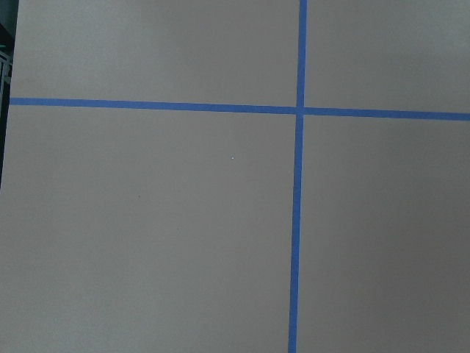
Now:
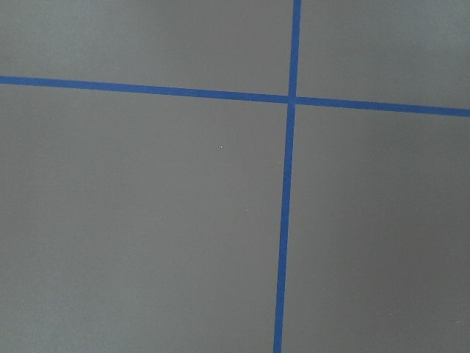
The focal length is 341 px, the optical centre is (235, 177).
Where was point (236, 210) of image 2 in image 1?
[248, 219]
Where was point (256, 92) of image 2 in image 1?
[265, 104]
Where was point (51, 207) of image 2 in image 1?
[74, 219]
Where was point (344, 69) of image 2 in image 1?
[350, 79]
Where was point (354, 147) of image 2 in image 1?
[362, 154]
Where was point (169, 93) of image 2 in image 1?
[182, 108]
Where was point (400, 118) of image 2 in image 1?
[408, 125]
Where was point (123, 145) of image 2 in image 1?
[139, 159]
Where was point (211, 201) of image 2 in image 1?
[225, 210]
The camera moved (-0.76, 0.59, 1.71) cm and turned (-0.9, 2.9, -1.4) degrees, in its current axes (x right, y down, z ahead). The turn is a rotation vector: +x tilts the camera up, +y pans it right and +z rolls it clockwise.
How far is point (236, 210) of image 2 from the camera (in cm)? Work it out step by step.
Match in image 1: (248, 219)
Lens distortion: small
Corrected for the turn = (248, 219) rotated by (0.9, -2.9, 1.4) degrees = (230, 214)
Shift in x = 230 - 236 = -6 px, too small to triangulate
Estimated depth ~ 42.8 cm
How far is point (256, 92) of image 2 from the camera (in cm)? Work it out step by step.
Match in image 1: (265, 104)
Lens distortion: small
Corrected for the turn = (265, 104) rotated by (0.9, -2.9, 1.4) degrees = (250, 99)
Shift in y = 99 - 92 = 7 px, too small to triangulate
Estimated depth ~ 43.5 cm
